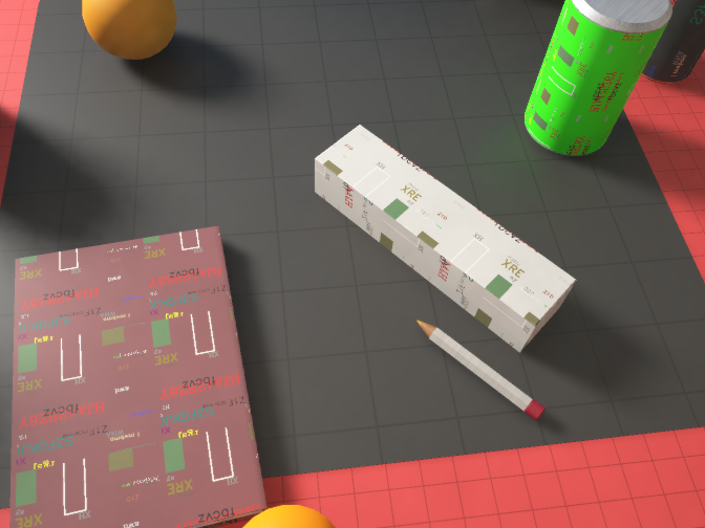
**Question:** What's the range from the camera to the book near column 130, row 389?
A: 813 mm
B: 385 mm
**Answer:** B

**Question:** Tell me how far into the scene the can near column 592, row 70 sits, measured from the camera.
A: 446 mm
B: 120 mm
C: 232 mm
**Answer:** A

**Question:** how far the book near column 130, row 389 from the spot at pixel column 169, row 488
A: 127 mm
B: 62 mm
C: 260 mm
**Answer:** B

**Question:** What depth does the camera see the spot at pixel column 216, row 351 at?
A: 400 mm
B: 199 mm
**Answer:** A

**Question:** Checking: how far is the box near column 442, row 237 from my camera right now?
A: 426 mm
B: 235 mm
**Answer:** A

